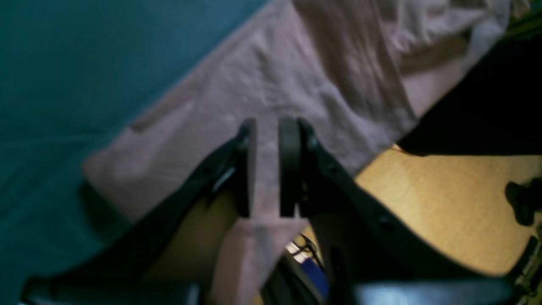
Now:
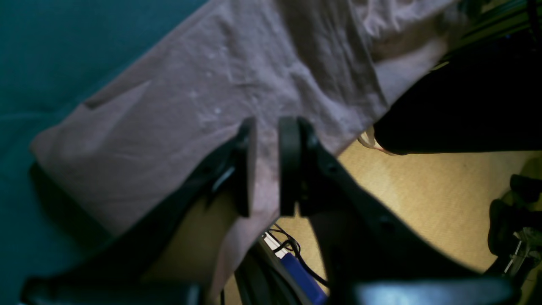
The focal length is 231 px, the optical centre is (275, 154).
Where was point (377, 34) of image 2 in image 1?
[406, 49]
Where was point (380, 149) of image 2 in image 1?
[399, 150]
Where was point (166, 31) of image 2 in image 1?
[201, 54]
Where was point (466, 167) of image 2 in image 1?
[491, 168]
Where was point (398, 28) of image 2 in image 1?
[428, 40]
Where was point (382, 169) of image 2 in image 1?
[402, 170]
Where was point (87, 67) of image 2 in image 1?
[130, 92]
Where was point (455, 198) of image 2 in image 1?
[479, 200]
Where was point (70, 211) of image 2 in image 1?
[117, 225]
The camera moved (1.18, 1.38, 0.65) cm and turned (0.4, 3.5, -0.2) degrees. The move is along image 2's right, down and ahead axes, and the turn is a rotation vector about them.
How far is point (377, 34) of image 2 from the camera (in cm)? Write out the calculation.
Same point in image 1: (406, 49)
Lens distortion: small
With the camera's turn undone = (406, 49) rotated by (-0.4, -3.5, 0.2) degrees = (388, 55)
Disparity in y = 55 - 34 = 21 px
Pixels from centre = 55 - 154 = -99 px
Depth = (focal length × move down - pixels from centre × move ahead) / disparity = (231 × 1.38 - (-99) × 0.65) / 21 = (318.78 - (-64.35)) / 21 = 383.13 / 21 = 18.2 cm
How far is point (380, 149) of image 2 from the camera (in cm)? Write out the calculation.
Same point in image 1: (399, 150)
Lens distortion: small
With the camera's turn undone = (399, 150) rotated by (-0.4, -3.5, 0.2) degrees = (381, 152)
Disparity in y = 152 - 149 = 3 px, too small to triangulate
Depth ≈ 113.3 cm
